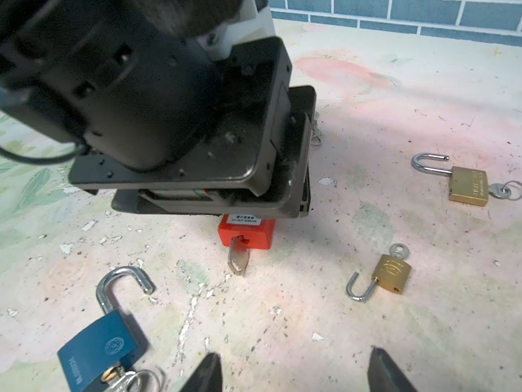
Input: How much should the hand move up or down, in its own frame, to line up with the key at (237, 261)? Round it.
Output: Move 4 cm down.
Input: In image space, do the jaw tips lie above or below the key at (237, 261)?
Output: The jaw tips appear below the key at (237, 261) in the camera image.
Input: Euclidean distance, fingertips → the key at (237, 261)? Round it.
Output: Distance is 12 cm.
